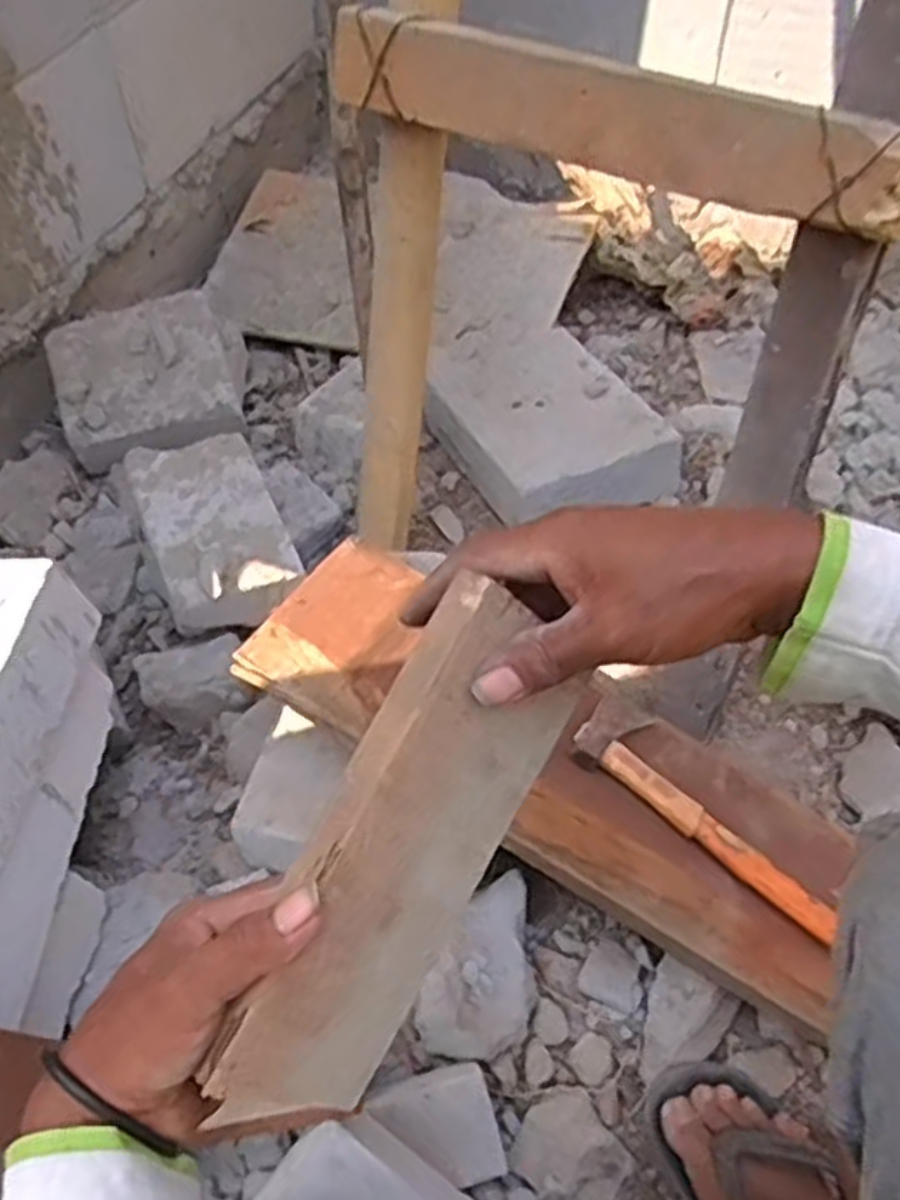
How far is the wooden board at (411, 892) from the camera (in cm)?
40.5
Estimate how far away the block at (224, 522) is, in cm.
95.3
